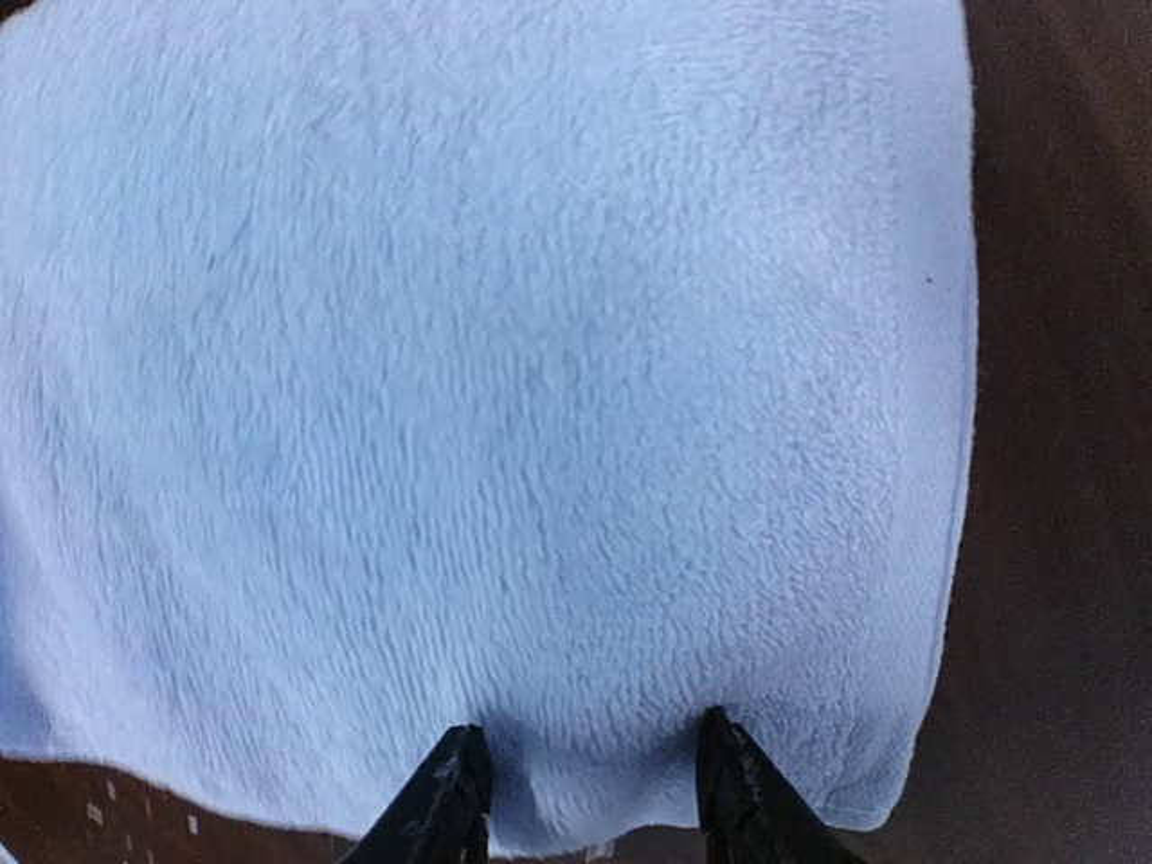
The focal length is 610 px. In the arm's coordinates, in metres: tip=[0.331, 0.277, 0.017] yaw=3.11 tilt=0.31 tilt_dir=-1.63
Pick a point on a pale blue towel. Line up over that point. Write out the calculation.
Pale blue towel: at (490, 364)
Spot straight below the gripper: (594, 733)
Gap right in the picture ≈ -0.015 m
Gap up in the picture ≈ 0.065 m
Picture right, in the arm's axes = (cos(yaw), sin(yaw)) = (cos(3.11), sin(3.11)) = (-1.000, 0.032)
Picture up, in the arm's axes = (-sin(yaw), cos(yaw)) = (-0.032, -1.000)
Move = gap right * picture right + gap up * picture up = -0.015 * (-1.000, 0.032) + 0.065 * (-0.032, -1.000) = (0.013, -0.065) m
New position = tip + move = (0.331, 0.277) + (0.013, -0.065) = (0.344, 0.212) m
Length of the move = sqrt(0.013^2 + (-0.065)^2) = 0.066 m
Lined up before moving (within 0.02 m)? 0.066 >= 0.02, so no
